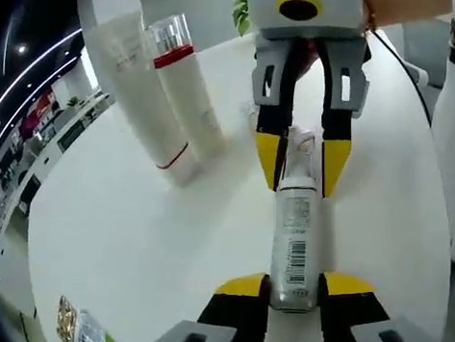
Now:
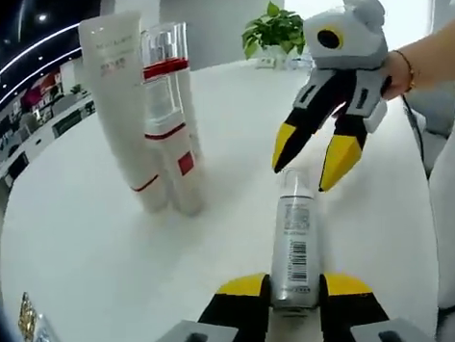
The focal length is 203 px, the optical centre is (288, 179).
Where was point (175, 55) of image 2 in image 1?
[180, 43]
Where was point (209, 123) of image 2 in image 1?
[217, 101]
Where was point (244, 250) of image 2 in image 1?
[270, 203]
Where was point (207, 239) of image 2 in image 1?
[235, 199]
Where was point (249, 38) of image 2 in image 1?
[240, 15]
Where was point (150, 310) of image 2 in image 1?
[191, 272]
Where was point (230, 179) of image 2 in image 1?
[247, 145]
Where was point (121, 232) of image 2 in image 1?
[153, 211]
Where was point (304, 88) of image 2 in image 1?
moved
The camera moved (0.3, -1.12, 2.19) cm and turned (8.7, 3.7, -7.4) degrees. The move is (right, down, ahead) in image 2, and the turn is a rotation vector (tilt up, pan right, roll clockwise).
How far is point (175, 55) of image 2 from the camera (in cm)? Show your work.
Same point in image 1: (180, 43)
Lens distortion: too large to triangulate
Depth ~ 13.8 cm
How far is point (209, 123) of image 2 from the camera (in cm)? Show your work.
Same point in image 1: (217, 101)
Lens distortion: too large to triangulate
Depth ~ 33.2 cm
